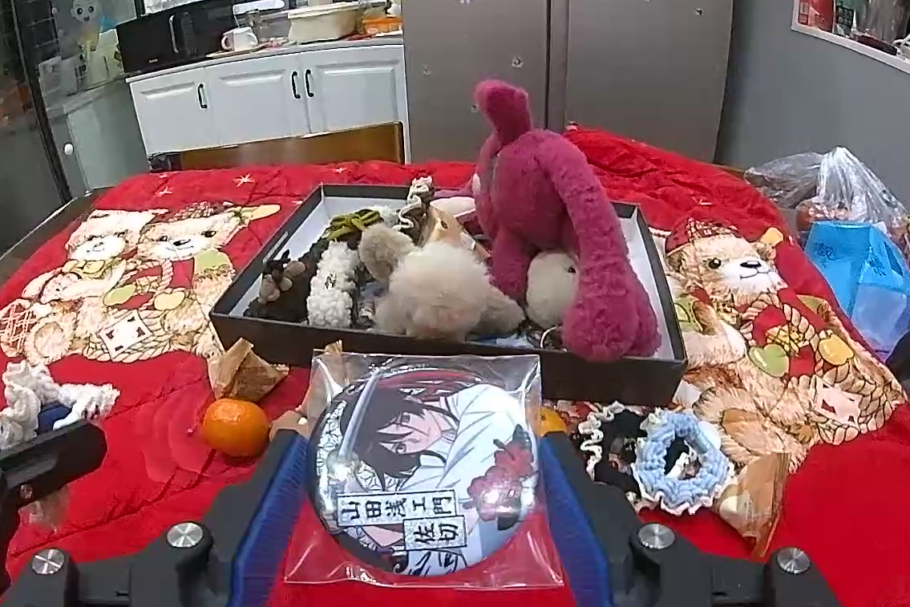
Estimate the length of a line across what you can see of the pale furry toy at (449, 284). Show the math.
Physical size ≈ 5.4 cm
Endpoints: (448, 338), (451, 243)
Apparent size = √((451 - 448)² + (338 - 243)²) = 95 px
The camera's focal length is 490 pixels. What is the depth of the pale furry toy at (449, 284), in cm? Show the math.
Distance = focal length × physical size / apparent size = 490 × 5.4 / 95 = 27.9 cm
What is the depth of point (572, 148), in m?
0.286
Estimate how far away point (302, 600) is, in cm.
20.0
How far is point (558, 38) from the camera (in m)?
1.114
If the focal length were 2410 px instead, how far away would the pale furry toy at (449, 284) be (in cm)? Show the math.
Distance = focal length × physical size / apparent size = 2410 × 5.4 / 95 = 137.0 cm
